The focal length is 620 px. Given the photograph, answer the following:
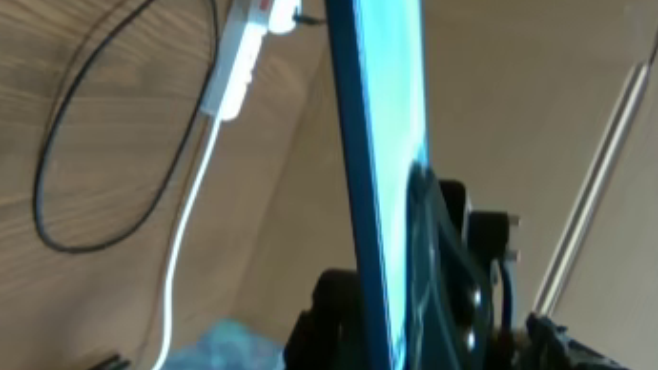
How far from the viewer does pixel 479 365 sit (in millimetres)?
235

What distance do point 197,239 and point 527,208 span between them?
1.619 ft

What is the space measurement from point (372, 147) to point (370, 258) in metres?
0.03

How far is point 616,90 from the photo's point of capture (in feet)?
3.08

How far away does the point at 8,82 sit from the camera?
13.81 inches

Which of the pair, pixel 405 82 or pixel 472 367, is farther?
pixel 472 367

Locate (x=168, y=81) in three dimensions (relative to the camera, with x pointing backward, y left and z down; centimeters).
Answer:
(-54.5, 14.6, -9.4)

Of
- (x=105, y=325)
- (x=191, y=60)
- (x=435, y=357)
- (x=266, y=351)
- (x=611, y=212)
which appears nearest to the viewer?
(x=435, y=357)

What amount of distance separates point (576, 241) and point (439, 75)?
0.31 meters

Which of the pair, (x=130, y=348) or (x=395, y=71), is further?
(x=130, y=348)

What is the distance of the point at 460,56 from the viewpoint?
0.97m

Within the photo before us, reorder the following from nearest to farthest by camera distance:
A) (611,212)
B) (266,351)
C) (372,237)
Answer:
(372,237) < (611,212) < (266,351)

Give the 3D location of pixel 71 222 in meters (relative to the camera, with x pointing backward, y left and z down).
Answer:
(-0.477, 0.207, 0.031)

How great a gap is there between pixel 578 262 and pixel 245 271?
502 millimetres

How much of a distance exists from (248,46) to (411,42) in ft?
1.53

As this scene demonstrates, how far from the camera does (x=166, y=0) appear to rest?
49.2 centimetres

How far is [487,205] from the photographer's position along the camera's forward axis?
3.206 ft

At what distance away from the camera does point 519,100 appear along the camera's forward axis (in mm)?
960

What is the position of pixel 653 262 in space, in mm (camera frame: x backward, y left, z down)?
(-944, -441, 103)

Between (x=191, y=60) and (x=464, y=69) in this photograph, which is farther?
(x=464, y=69)

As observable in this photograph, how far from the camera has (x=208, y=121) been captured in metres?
0.66

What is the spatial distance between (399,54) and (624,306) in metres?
0.89

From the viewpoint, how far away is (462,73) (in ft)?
3.19
